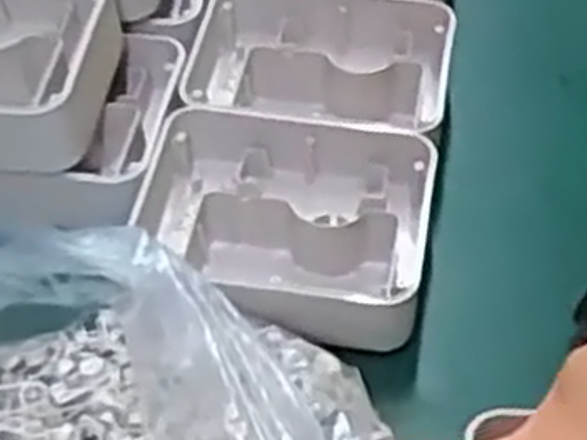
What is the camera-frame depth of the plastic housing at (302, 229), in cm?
53.4
